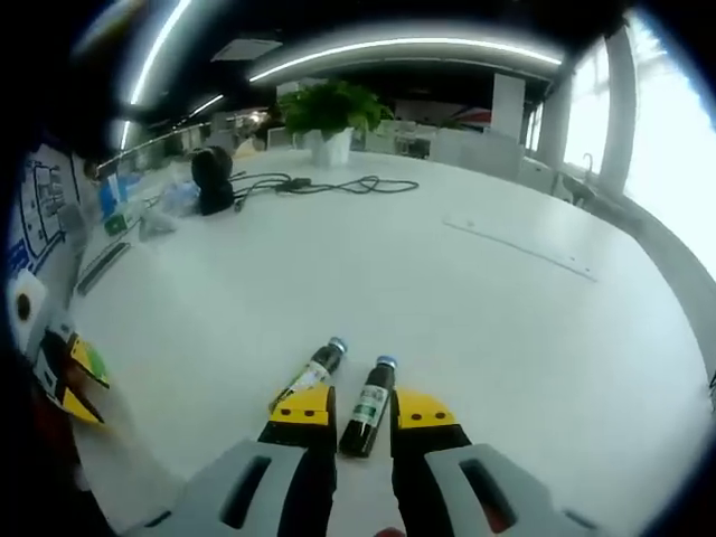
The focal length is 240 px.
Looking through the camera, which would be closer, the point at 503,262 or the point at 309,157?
the point at 503,262

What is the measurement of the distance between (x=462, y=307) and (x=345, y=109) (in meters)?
0.660

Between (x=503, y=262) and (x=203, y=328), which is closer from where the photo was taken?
(x=203, y=328)

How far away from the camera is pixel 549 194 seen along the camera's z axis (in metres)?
1.849

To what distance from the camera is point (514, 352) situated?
0.165 meters

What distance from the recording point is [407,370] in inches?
6.19

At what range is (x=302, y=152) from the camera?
1027mm

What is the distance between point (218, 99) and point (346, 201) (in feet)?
18.516

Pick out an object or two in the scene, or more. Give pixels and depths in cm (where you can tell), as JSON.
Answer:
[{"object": "white table", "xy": [502, 323], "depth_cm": 19.3}, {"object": "potted plant", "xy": [327, 112], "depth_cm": 57.4}, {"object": "black cable", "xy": [337, 186]}]

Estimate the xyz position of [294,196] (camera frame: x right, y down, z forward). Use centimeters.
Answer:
(-15.9, -16.4, 45.9)

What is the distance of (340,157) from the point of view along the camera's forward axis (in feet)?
2.379

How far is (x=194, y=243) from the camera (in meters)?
0.302

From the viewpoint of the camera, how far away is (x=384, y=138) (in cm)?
320.7

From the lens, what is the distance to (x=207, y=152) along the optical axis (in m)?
0.342

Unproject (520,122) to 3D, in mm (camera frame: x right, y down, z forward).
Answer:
(2802, -2848, 3070)

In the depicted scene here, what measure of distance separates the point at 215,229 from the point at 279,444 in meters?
0.388

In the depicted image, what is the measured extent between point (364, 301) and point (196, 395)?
0.167m
